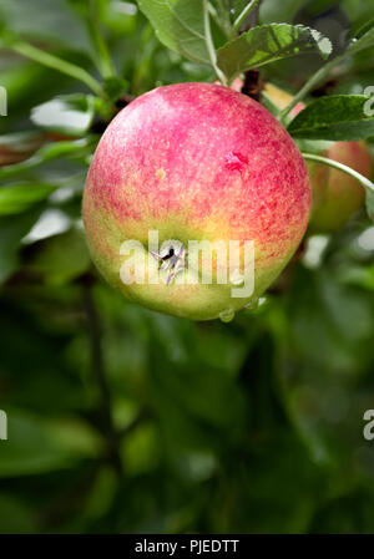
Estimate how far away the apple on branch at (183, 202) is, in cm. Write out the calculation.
Edge pixels: (199, 83), (199, 321)
True span ~ 7.2 cm
Span in the image = 321 - 83 = 238 px
Focal length ~ 1490 px
Distance = focal length * true span / span in the image = 1490 * 7.2 / 238 = 45.1 cm
